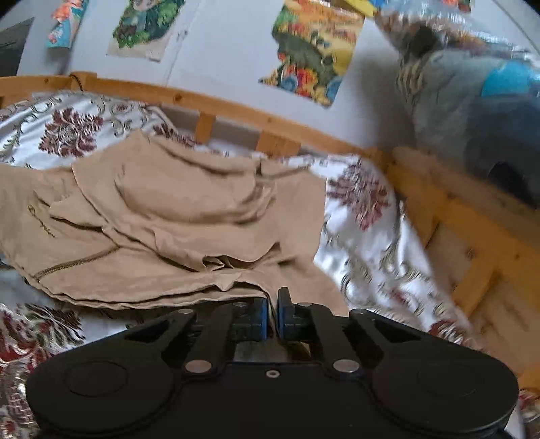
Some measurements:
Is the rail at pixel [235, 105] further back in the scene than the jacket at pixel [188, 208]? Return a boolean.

true

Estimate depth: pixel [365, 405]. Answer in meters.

0.042 m

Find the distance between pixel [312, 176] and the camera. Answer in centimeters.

51.6 cm

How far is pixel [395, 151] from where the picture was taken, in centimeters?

68.2 cm

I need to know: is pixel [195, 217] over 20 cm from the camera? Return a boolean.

true

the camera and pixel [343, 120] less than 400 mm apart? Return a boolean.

false

